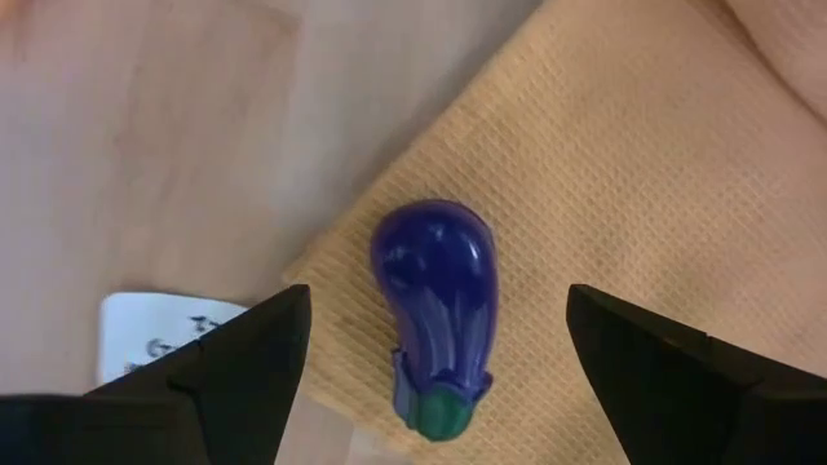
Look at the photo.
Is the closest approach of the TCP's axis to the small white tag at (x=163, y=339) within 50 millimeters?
no
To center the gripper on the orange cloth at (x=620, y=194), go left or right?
right
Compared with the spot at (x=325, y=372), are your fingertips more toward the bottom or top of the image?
top
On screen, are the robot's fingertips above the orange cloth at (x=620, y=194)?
no
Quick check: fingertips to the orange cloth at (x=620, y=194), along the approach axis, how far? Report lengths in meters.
0.044 meters
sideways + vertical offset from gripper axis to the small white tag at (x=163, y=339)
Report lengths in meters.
left 0.092 meters; down 0.026 meters
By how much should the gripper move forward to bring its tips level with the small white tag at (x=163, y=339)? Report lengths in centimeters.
1.9 centimeters
